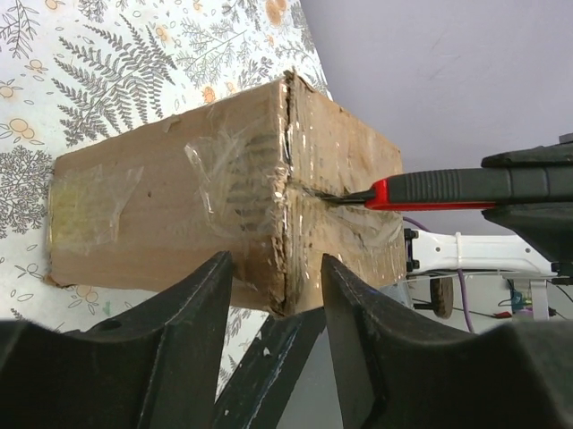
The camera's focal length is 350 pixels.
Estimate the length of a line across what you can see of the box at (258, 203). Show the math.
Actual size ≈ 26.7 cm
Edge pixels: (50, 271), (400, 157)
Apparent size = √((400 − 50)² + (271 − 157)²) = 368 px
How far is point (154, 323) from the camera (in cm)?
7.5
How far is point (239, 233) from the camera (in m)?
0.143
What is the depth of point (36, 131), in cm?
26.2
